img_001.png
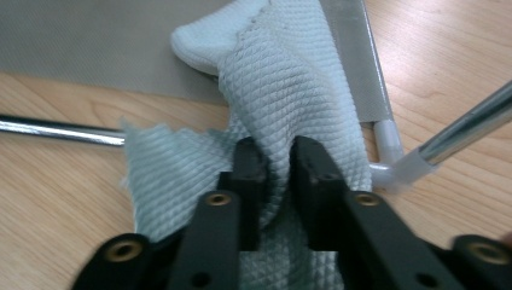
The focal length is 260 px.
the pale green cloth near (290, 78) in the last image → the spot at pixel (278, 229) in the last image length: 55 mm
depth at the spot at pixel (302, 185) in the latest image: 82 mm
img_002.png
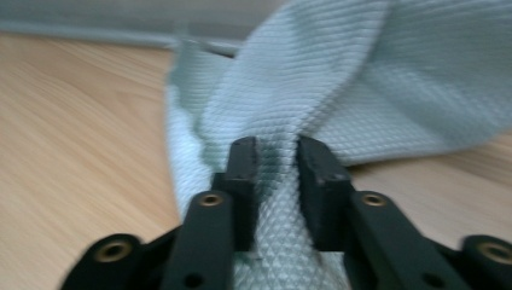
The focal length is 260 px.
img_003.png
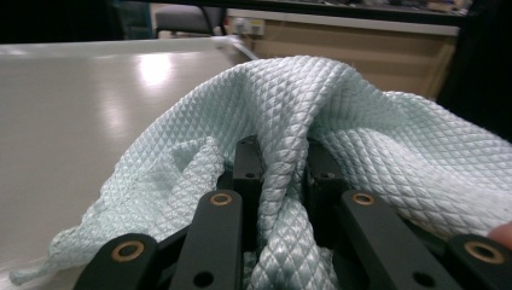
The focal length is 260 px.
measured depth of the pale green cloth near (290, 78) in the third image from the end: 99 mm
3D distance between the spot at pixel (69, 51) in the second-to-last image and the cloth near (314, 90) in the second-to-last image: 194 mm
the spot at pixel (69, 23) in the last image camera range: 1182 mm
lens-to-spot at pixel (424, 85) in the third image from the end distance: 165 mm
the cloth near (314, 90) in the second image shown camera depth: 111 mm
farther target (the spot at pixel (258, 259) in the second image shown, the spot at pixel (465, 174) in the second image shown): The spot at pixel (465, 174) in the second image shown
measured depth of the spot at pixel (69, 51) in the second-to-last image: 198 mm
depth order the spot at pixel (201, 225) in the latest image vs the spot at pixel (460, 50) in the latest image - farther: The spot at pixel (460, 50) in the latest image
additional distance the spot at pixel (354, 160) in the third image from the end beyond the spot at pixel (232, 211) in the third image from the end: 40 mm
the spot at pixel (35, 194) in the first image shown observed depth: 99 mm
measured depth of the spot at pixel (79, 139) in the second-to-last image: 153 mm
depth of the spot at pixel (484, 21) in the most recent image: 983 mm
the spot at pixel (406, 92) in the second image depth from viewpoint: 112 mm
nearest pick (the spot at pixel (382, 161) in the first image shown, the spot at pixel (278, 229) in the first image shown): The spot at pixel (278, 229) in the first image shown
